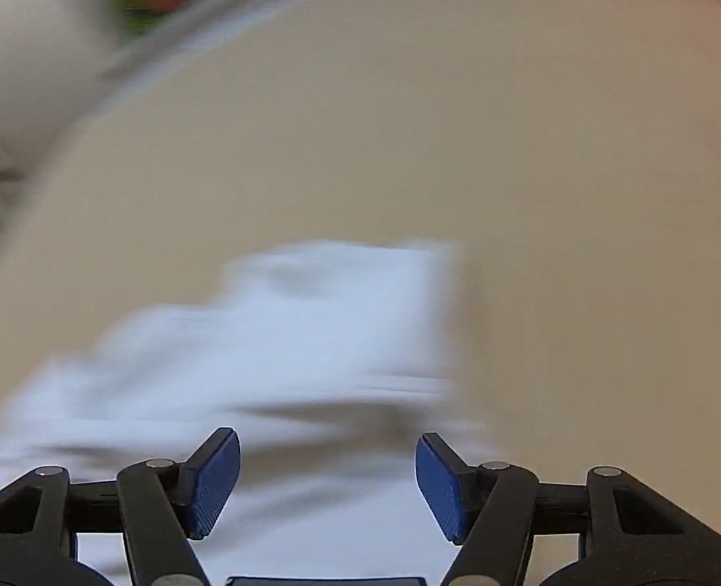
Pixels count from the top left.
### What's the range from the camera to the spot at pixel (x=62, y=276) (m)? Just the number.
0.601

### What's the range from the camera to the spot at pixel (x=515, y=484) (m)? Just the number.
0.087

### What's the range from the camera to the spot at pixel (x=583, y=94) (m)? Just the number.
0.420

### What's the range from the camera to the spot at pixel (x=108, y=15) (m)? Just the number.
1.715

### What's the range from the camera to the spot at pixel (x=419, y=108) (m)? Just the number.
0.502

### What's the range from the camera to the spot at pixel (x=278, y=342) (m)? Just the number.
0.304

